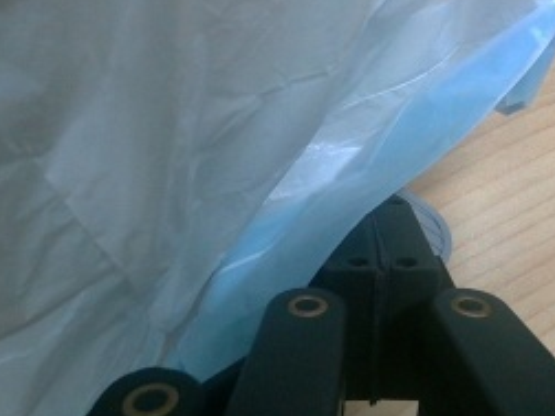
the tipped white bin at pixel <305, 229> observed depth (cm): no tipped white bin in view
